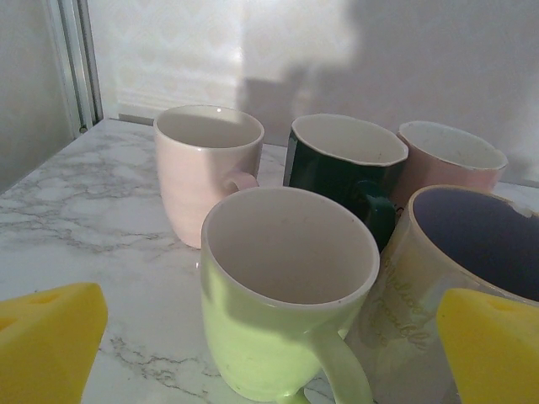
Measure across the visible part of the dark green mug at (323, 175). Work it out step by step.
True size ≈ 7.7 cm
Opposite edges: (284, 169), (392, 188)
Apparent size = sqrt((392 - 284)^2 + (188 - 169)^2) = 110 px
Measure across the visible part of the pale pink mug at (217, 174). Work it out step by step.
True size ≈ 7.3 cm
Opposite edges: (159, 179), (257, 171)
Apparent size = sqrt((257 - 159)^2 + (179 - 171)^2) = 98 px
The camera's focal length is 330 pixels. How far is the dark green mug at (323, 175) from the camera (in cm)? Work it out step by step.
Depth = focal length * true size / apparent size = 330 * 7.7 / 110 = 23.1 cm
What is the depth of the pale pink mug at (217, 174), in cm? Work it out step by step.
Depth = focal length * true size / apparent size = 330 * 7.3 / 98 = 24.6 cm
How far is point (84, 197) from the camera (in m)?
0.318
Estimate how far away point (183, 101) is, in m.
0.488
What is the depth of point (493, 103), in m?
0.453
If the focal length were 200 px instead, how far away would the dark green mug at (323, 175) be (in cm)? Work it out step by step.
Depth = focal length * true size / apparent size = 200 * 7.7 / 110 = 14.0 cm
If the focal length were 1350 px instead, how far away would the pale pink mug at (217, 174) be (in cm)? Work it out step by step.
Depth = focal length * true size / apparent size = 1350 * 7.3 / 98 = 100.6 cm
